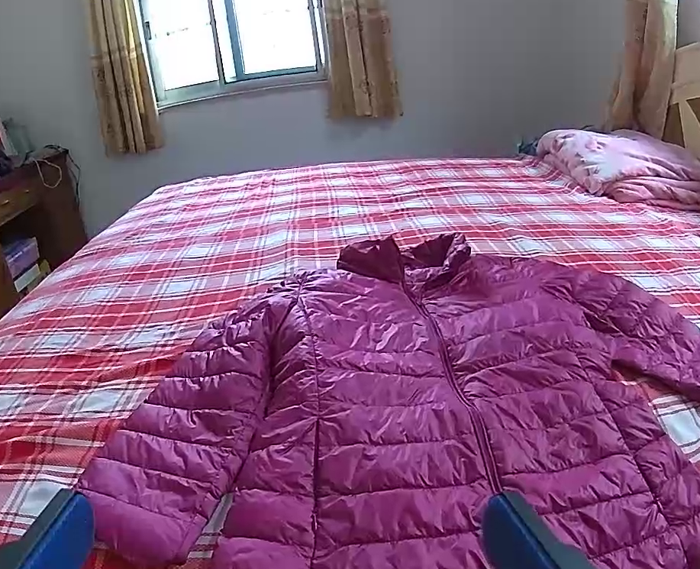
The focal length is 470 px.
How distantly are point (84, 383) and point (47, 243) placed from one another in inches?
84.36

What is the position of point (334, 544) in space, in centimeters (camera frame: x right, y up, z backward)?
(-0.7, -19.2, -31.1)

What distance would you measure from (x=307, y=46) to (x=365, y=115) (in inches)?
21.11

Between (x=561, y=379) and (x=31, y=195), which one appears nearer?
(x=561, y=379)

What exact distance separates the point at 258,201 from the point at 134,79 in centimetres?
150.9

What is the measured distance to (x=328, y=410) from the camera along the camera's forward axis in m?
0.414

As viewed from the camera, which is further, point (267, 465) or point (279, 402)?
point (279, 402)

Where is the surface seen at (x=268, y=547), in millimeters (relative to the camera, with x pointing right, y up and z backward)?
(-57, -193, -303)

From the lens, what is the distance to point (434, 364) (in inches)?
19.60

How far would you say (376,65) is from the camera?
2.179m

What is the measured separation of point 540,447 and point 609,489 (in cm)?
7.7

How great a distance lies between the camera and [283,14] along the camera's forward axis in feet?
7.345

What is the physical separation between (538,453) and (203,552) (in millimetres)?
298

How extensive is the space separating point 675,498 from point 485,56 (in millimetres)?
2425

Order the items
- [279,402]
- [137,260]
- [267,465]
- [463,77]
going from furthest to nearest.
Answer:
1. [463,77]
2. [137,260]
3. [279,402]
4. [267,465]

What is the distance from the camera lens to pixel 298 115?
2.378 m

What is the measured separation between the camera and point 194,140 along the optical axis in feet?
7.866

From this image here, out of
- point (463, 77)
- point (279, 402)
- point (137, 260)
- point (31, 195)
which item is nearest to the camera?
point (279, 402)

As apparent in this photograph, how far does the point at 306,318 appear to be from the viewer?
1.746 ft

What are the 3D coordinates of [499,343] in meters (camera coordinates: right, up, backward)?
(0.169, -0.061, -0.507)

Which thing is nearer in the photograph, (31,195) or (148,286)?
(148,286)

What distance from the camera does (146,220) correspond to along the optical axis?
122.3cm

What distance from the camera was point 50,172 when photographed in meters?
2.136
